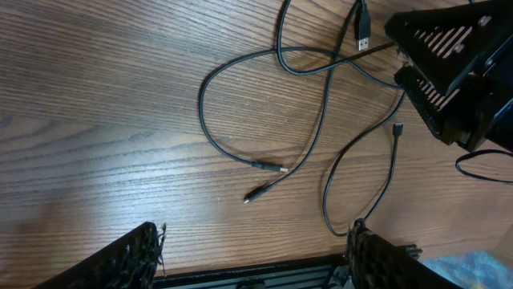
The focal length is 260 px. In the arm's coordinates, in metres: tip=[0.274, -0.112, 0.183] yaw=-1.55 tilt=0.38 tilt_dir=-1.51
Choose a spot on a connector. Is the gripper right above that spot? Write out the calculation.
Connector: pixel (362, 22)
Spot straight below the gripper: (184, 100)
Gap right in the picture ≈ 0.199 m
Gap up in the picture ≈ 0.071 m
Picture right, in the arm's axes = (cos(yaw), sin(yaw)) = (cos(-1.55), sin(-1.55)) = (0.021, -1.000)
Picture up, in the arm's axes = (-sin(yaw), cos(yaw)) = (1.000, 0.021)
Move = gap right × picture right + gap up × picture up = 0.199 × (0.021, -1.000) + 0.071 × (1.000, 0.021) = (0.075, -0.198) m
New position = tip + move = (0.274, -0.112) + (0.075, -0.198) = (0.349, -0.310) m
Distance to move = √(0.075² + (-0.198)²) = 0.212 m
Lined up (within 0.02 m)? 0.212 ≥ 0.02, so no
